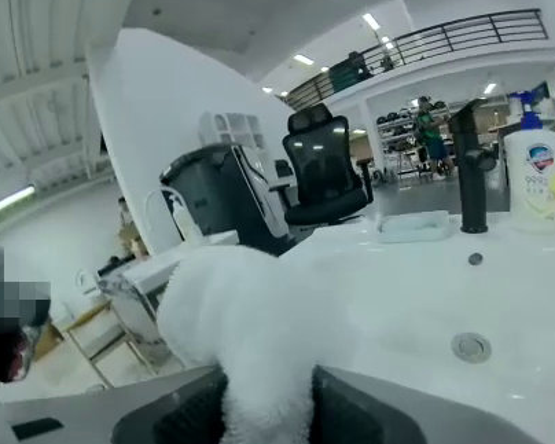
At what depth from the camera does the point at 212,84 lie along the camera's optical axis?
2.885 m

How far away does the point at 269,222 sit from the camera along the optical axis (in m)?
1.592

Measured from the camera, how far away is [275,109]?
398.0cm

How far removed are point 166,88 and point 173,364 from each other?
301.2 centimetres

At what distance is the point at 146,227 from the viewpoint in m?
1.420

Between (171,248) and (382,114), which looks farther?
(382,114)

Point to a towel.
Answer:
(241, 314)

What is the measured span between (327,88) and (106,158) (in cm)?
580.5

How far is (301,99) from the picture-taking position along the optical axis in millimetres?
6251

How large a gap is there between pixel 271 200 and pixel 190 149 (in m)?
1.393

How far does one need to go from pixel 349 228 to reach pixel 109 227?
478.3 cm

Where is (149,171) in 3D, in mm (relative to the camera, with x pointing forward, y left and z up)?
(1497, 1002, 435)

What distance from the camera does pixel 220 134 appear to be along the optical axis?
268.5 cm

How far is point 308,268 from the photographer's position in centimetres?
37.8

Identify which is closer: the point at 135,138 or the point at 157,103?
the point at 135,138

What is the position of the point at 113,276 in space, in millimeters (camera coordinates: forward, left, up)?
(1275, 1249, -366)

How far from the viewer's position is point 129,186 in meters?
1.374

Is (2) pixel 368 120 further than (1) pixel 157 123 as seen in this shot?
Yes
